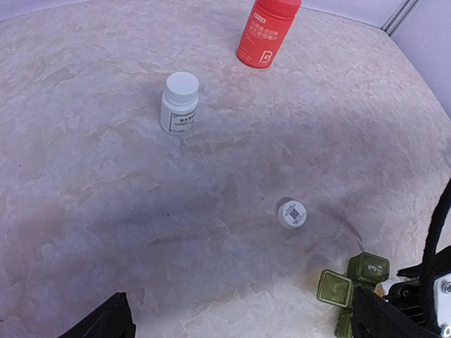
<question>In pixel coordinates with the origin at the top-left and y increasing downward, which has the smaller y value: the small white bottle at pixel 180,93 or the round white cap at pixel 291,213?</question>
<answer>the small white bottle</answer>
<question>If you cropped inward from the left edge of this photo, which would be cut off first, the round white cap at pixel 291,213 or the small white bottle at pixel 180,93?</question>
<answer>the small white bottle</answer>
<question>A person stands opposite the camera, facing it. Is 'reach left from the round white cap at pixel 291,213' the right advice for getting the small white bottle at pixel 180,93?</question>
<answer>no</answer>
